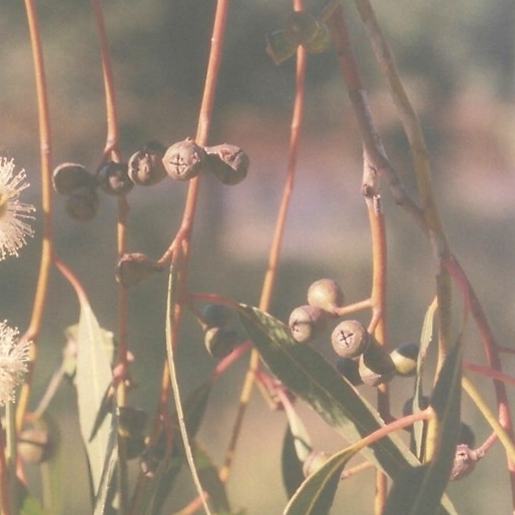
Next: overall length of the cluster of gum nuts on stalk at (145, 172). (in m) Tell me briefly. Roughly 0.054 meters at its longest.
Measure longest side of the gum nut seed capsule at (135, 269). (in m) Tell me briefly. close to 0.012 meters
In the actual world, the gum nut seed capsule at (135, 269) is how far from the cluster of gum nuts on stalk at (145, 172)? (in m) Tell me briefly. It comes to 0.029 meters.
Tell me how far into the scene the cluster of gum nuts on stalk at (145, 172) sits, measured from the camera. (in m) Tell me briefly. 0.388 meters from the camera.
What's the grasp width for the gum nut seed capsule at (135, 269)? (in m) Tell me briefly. Close to 0.008 meters.
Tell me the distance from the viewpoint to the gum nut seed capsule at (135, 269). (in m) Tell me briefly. I'd estimate 0.380 meters.
